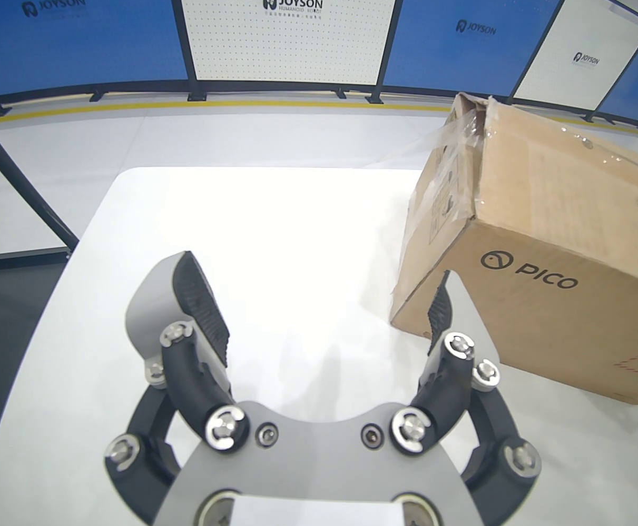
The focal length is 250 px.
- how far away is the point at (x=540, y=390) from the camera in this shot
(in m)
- 0.25 m.
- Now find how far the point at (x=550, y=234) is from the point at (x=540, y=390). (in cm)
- 20 cm.
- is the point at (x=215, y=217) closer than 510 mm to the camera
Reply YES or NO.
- YES.
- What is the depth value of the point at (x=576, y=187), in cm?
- 17 cm.
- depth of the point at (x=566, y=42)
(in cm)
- 192 cm.
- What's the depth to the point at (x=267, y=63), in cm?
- 180 cm.
